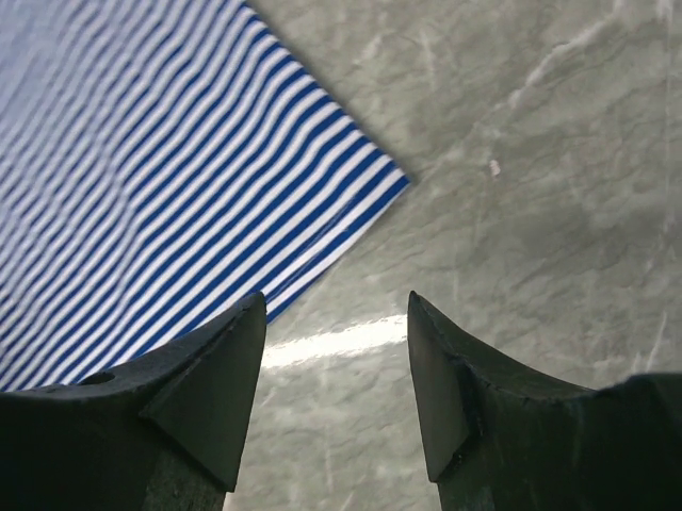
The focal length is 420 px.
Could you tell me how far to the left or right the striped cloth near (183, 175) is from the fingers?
Measured left/right from the fingertips, the striped cloth sits 3.8 in to the left.

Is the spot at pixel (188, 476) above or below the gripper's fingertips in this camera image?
In the camera image, the spot at pixel (188, 476) is below the gripper's fingertips.

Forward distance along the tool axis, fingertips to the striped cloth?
Moving straight along its axis, the tool tip reaches the level of the striped cloth after 4.6 in.

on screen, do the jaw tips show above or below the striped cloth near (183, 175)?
The jaw tips appear below the striped cloth near (183, 175) in the shot.

